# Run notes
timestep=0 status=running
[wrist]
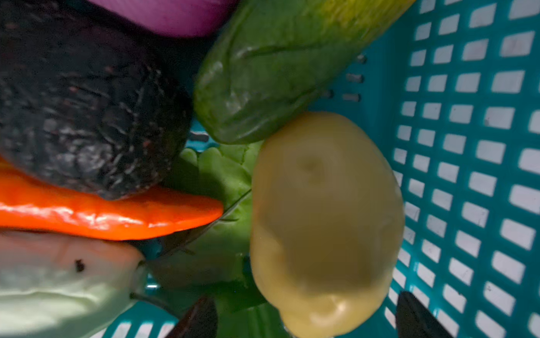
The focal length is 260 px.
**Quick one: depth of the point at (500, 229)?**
approximately 7.8 centimetres

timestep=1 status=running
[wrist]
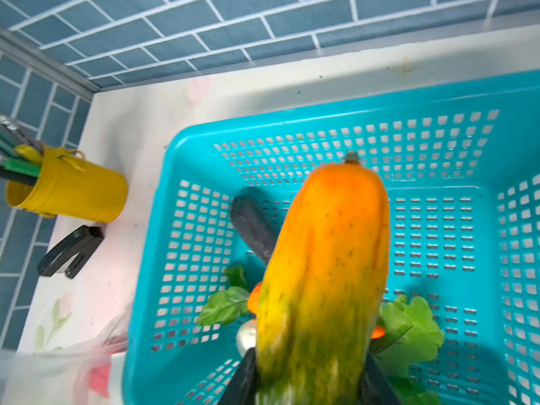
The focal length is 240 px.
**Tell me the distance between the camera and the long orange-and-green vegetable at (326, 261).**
approximately 6.6 centimetres

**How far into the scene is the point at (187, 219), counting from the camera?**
approximately 28.9 centimetres

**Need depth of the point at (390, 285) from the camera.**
approximately 23.5 centimetres

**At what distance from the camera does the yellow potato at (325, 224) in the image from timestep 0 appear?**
approximately 9.0 centimetres

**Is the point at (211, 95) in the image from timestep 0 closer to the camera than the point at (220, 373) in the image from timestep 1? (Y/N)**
Y

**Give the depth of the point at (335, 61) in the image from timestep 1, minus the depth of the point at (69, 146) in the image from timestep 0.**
25.1 centimetres

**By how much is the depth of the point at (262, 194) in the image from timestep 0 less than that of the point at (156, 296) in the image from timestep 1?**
15.7 centimetres

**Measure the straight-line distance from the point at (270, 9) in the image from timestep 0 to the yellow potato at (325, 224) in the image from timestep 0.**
approximately 6.9 centimetres

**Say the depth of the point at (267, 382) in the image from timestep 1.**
approximately 6.8 centimetres

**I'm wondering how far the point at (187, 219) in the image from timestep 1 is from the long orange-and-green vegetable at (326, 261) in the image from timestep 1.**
approximately 24.7 centimetres

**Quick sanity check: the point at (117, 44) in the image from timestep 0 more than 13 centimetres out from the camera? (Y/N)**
N

